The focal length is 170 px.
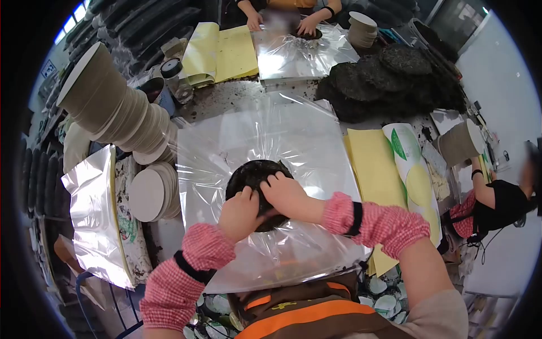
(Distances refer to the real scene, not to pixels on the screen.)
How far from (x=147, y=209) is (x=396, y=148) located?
794 mm

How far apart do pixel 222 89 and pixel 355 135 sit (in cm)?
49.9

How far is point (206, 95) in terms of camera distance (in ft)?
1.827

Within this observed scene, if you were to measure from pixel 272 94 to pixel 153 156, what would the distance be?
0.444 metres

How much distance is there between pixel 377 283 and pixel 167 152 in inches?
51.42

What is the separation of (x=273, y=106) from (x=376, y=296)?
1251mm

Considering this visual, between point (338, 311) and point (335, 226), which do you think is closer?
point (338, 311)

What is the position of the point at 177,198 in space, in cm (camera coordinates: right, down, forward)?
(-30.5, 6.3, 42.8)

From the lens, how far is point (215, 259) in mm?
273

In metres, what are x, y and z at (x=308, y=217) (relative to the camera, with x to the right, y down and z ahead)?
(0.051, 0.082, 0.345)

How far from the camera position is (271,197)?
0.376 meters

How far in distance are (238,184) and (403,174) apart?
528 mm

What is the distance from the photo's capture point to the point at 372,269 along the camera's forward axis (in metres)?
0.460

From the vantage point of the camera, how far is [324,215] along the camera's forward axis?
32.2 centimetres

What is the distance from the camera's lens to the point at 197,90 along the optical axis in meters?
0.562

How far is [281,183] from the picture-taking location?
0.386 m

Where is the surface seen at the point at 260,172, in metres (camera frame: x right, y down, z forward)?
(-0.064, -0.011, 0.474)

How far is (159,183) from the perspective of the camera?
37.9cm

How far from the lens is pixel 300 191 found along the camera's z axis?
0.371 m

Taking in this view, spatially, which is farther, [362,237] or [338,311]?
[362,237]
